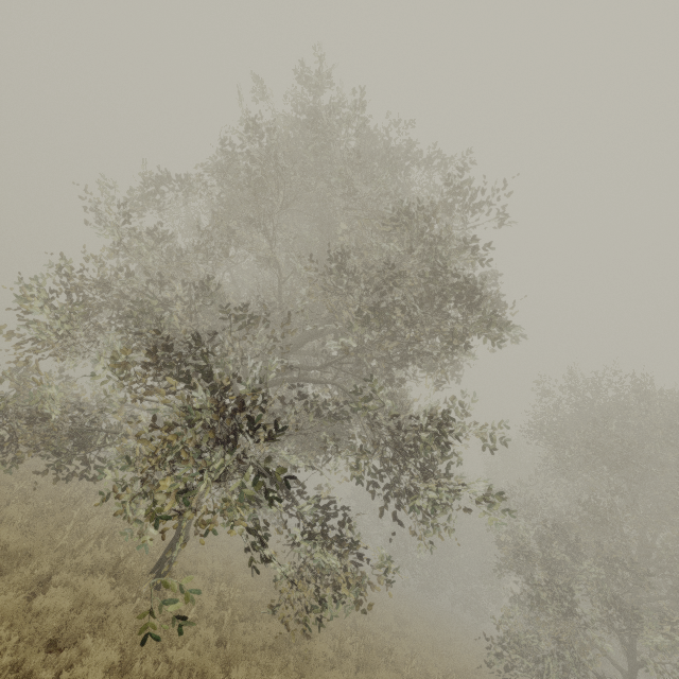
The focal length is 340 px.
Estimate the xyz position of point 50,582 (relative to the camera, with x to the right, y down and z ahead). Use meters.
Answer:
(-5.65, 4.76, 6.64)

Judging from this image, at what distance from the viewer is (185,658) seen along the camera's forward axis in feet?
18.7

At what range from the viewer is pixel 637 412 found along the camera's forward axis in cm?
1366

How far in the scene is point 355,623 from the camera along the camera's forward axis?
13781mm

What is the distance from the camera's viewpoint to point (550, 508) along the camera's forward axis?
17.6 meters

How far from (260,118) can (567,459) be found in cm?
1785

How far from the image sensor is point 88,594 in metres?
6.66

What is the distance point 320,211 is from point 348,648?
1383cm

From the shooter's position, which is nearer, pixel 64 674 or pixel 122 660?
pixel 64 674

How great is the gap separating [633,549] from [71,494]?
81.2ft

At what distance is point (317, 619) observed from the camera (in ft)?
24.7

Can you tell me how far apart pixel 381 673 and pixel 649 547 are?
43.3 feet

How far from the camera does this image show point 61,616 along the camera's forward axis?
5.43 metres

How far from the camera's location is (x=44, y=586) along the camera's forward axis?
21.9 feet

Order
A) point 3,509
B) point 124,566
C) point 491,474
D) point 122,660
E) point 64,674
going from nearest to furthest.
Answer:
point 64,674 < point 122,660 < point 124,566 < point 3,509 < point 491,474

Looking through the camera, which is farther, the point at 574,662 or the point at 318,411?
the point at 574,662

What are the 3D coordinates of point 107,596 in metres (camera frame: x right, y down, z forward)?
(-4.14, 4.60, 6.07)

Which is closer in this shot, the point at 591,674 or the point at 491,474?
the point at 591,674

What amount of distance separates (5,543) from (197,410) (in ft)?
17.1

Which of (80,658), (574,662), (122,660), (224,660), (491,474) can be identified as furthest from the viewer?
(491,474)

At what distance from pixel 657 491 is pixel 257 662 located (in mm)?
16922

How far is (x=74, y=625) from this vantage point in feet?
17.8
